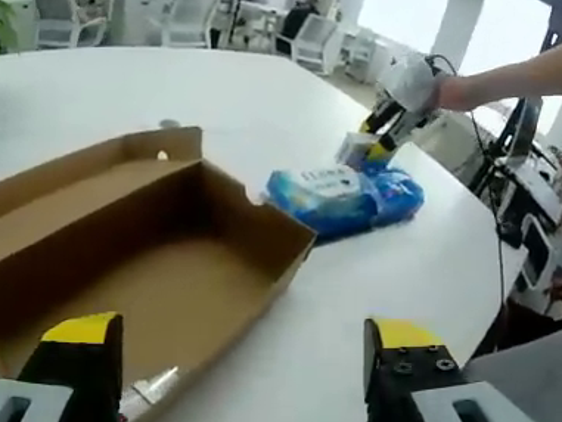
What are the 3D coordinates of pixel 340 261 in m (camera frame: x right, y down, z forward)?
(0.079, 0.068, 0.409)

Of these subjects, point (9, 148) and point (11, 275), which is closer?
point (11, 275)

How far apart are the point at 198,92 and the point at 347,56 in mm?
4468

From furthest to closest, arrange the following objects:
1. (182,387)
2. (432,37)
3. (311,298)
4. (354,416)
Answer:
(432,37) → (311,298) → (354,416) → (182,387)

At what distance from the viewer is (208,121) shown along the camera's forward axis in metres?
0.592

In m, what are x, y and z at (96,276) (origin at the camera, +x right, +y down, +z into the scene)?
(-0.183, 0.070, 0.272)

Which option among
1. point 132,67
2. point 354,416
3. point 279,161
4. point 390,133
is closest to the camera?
point 354,416

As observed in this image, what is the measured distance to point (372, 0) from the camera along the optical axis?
4.760 meters

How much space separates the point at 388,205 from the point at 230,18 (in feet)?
12.729

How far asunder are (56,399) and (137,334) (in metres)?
0.232

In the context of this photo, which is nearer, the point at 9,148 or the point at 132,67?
the point at 9,148

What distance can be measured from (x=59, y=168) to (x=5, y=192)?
0.081 meters

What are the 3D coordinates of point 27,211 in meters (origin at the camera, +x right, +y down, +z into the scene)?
(-0.272, 0.006, 0.257)

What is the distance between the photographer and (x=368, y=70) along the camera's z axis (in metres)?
4.524

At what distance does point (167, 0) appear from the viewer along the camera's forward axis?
2287 mm

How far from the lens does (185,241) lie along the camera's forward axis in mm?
352

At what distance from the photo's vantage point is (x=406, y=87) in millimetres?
390

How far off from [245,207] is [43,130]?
400 millimetres

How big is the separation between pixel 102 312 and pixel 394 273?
372mm

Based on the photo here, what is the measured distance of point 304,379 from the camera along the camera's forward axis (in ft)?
0.897

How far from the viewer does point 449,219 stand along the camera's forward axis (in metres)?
0.598

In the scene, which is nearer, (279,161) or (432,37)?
(279,161)

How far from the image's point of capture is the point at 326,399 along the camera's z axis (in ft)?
0.864
